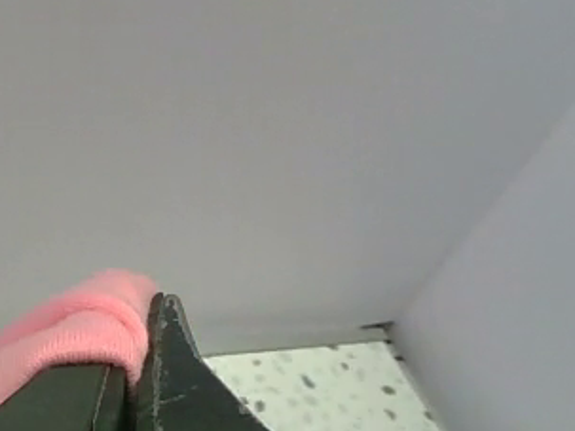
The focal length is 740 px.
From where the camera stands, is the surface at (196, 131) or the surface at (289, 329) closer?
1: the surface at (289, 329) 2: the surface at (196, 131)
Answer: 2
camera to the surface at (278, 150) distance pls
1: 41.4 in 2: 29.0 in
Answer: 2
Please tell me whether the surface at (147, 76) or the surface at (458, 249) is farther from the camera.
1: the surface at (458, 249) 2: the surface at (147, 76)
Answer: 1
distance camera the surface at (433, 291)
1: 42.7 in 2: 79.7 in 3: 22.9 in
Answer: 1
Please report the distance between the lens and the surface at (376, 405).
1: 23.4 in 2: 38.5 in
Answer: 2
